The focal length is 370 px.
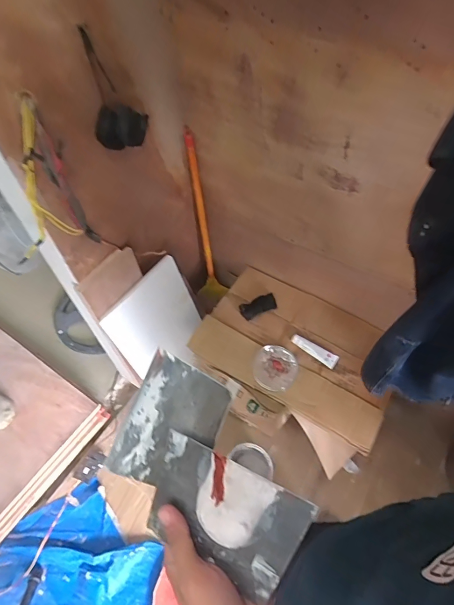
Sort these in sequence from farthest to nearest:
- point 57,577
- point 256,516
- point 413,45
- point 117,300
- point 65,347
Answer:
point 65,347, point 57,577, point 117,300, point 413,45, point 256,516

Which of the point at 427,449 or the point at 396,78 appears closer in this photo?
the point at 396,78

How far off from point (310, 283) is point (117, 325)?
0.718 meters

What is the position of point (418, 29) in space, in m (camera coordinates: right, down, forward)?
(0.356, -0.509, 0.687)

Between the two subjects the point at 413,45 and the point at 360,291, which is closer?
the point at 413,45

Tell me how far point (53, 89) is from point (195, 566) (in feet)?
2.811

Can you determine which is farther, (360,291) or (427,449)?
(427,449)

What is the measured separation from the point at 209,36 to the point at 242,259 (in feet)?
2.502

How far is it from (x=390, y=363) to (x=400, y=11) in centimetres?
66.7

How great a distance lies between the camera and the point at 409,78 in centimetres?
75.5

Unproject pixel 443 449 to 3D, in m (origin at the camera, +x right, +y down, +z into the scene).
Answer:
(0.876, 0.596, 1.492)

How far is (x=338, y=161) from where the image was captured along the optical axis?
0.971 m

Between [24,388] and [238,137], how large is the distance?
4.191 ft

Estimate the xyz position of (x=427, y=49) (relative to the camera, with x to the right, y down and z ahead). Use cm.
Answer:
(40.5, -51.1, 74.4)

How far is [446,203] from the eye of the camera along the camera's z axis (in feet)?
1.480

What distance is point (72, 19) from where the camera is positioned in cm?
70.3

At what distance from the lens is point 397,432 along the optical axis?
1527 millimetres

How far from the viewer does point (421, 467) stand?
148.5 cm

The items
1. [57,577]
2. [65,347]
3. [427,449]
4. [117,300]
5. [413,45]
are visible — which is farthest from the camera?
[65,347]

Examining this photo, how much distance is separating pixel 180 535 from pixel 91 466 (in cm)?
128.8

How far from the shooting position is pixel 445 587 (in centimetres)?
25.4

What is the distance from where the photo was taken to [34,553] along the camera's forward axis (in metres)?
1.275

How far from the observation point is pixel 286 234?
4.146 feet
